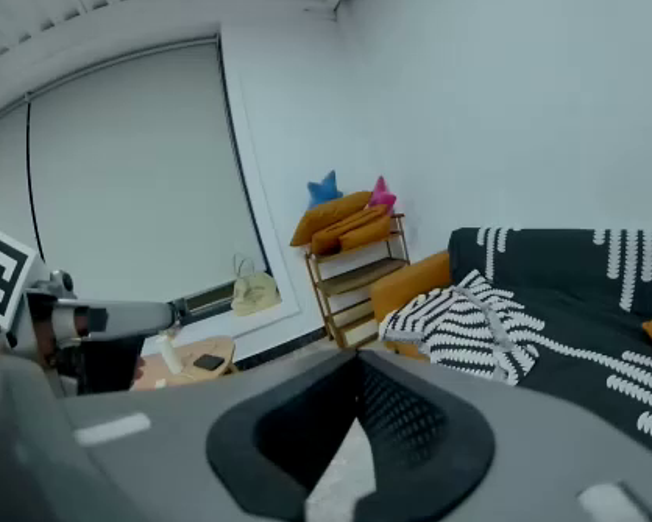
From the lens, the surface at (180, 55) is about 1.29 m away.
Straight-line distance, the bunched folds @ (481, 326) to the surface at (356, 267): 1.12 m.
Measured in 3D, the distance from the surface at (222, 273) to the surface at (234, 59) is 1.53 m.
